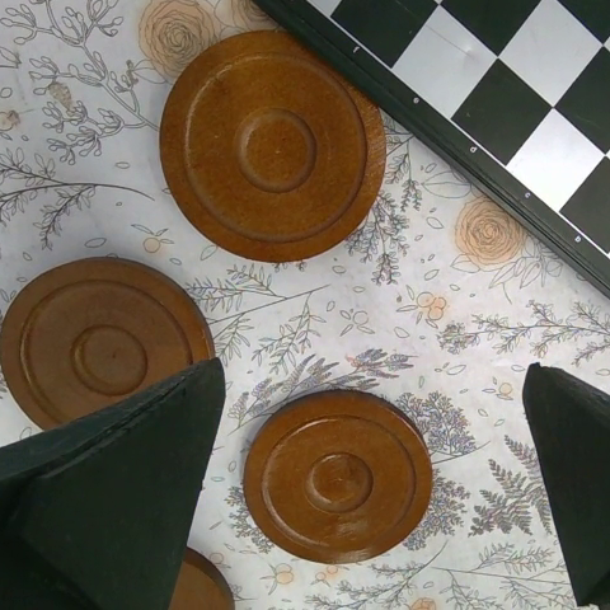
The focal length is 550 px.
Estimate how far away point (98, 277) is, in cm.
27.8
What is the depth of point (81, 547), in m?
0.080
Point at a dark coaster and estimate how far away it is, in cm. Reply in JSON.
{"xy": [103, 329], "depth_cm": 28.8}
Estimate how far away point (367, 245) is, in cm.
29.2
